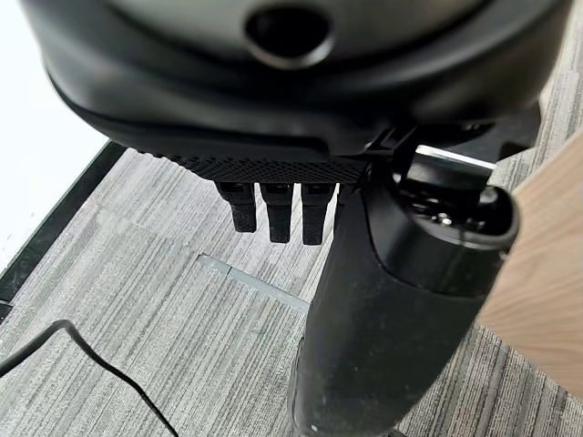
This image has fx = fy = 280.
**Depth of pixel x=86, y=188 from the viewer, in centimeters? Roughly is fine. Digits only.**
68

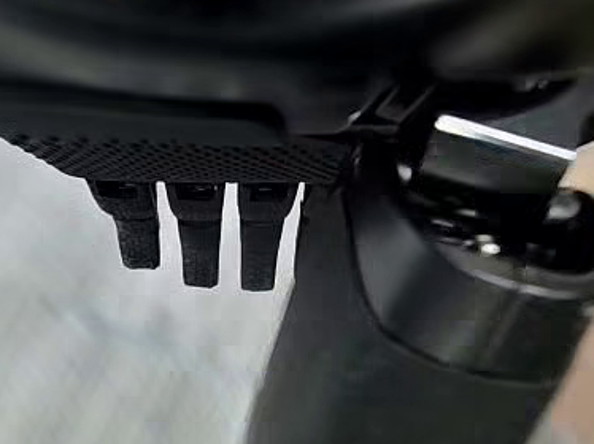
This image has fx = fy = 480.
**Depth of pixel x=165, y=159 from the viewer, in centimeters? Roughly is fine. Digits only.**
8

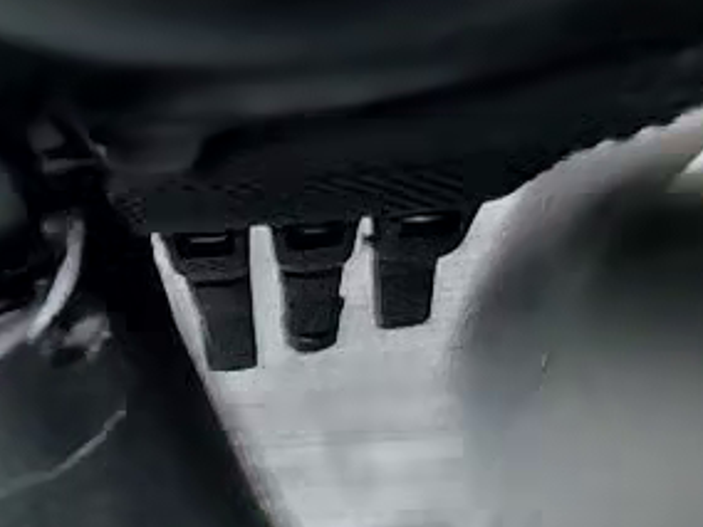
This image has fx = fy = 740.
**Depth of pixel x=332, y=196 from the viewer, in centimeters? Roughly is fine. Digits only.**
8

